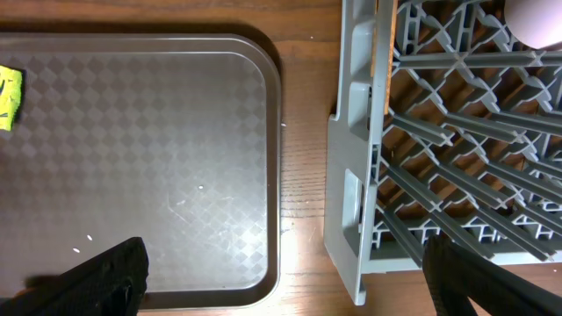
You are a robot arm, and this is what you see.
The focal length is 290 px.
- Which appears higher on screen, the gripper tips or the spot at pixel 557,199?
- the spot at pixel 557,199
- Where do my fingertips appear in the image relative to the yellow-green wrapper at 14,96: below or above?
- below
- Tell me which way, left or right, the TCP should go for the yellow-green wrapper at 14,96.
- left
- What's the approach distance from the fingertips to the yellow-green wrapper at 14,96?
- 7.2 in
